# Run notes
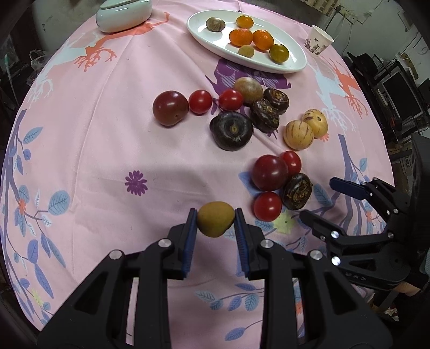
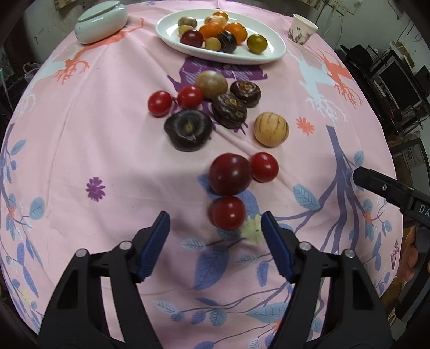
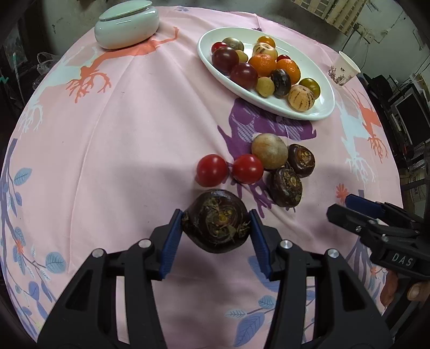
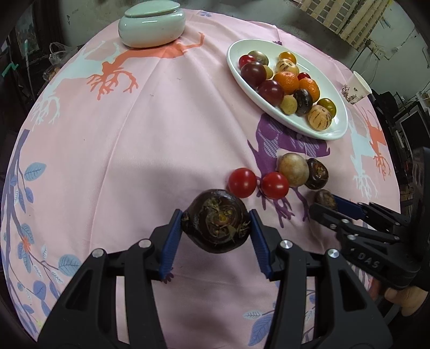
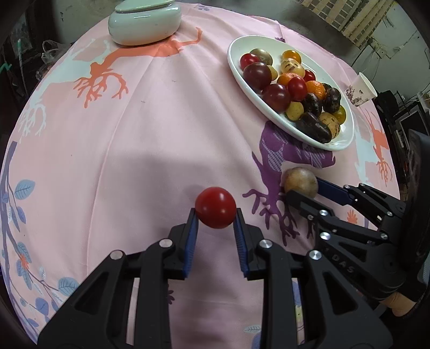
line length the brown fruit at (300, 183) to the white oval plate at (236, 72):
15 centimeters
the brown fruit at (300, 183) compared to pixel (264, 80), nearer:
the brown fruit at (300, 183)
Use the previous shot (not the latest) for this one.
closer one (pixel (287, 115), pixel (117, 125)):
pixel (117, 125)
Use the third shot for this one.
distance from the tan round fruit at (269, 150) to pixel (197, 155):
7 centimeters
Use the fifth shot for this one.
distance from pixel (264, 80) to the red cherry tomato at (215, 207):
17 centimeters
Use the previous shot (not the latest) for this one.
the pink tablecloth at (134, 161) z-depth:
16 centimeters
